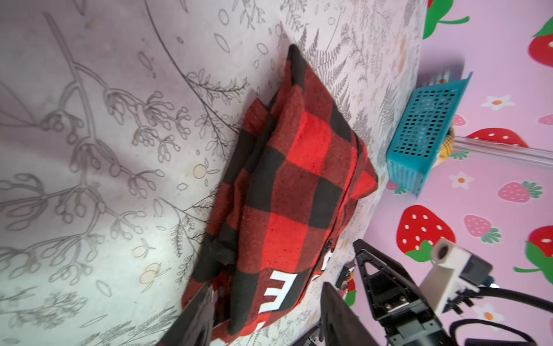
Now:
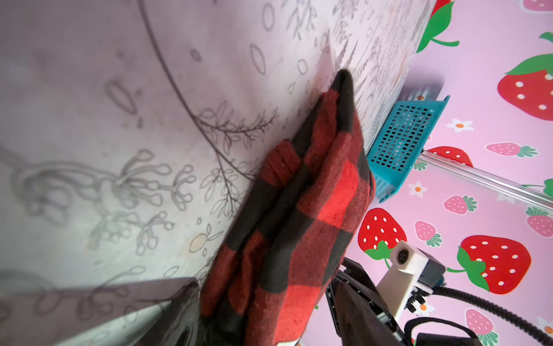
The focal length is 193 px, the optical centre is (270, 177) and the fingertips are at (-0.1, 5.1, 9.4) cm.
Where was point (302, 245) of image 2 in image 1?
[283, 185]
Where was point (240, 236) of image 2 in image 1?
[232, 174]
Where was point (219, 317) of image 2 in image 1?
[220, 234]
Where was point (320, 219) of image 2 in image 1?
[295, 162]
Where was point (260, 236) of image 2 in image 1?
[245, 171]
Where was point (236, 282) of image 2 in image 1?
[231, 209]
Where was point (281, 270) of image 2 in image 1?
[261, 195]
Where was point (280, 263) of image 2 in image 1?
[258, 187]
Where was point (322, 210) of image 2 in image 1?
[293, 151]
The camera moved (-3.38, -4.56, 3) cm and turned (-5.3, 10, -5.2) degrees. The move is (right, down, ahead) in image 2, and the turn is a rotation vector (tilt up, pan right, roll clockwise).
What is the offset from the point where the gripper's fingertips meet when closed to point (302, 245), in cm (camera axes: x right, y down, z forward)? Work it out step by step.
In image 1: (283, 185)
Lens distortion: small
Without the rotation = (283, 185) rotated by (5.3, -10, 5.2) degrees = (249, 167)
Parallax in y = 167 - 245 = -78 px
Pixels from centre = 167 - 177 = -10 px
Depth = (focal length * move down - pixels from centre * move ahead) / parallax = (193 * (-4.56) - (-10) * 3) / (-78) = (-880.08 - (-30)) / (-78) = -850.08 / (-78) = 10.9 cm
Right of the camera: about 1.8 cm
Down from the camera: about 3.6 cm
From the fingertips = (right, down, depth) - fingertips = (1.8, 3.6, 10.9) - (-0.1, 5.1, 9.4) = (1.9, -1.5, 1.5) cm
Is that point where the fingertips would close? no
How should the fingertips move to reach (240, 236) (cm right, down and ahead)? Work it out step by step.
In image 1: (232, 174)
Lens distortion: small
Without the rotation = (232, 174) rotated by (5.3, -10, 5.2) degrees = (196, 150)
Parallax in y = 150 - 236 = -86 px
Pixels from centre = 150 - 177 = -27 px
Depth = (focal length * move down - pixels from centre * move ahead) / parallax = (193 * (-4.56) - (-27) * 3) / (-86) = (-880.08 - (-81)) / (-86) = -799.08 / (-86) = 9.3 cm
Right of the camera = (x - centre x) * depth / focal length = (240 - 270) * 9.3 / 193 = -1.4 cm
Down from the camera = (y - centre y) * depth / focal length = (236 - 177) * 9.3 / 193 = 2.8 cm
From the fingertips = (right, down, depth) - fingertips = (-1.4, 2.8, 9.3) - (-0.1, 5.1, 9.4) = (-1.3, -2.3, -0.1) cm
Is that point where the fingertips would close? no
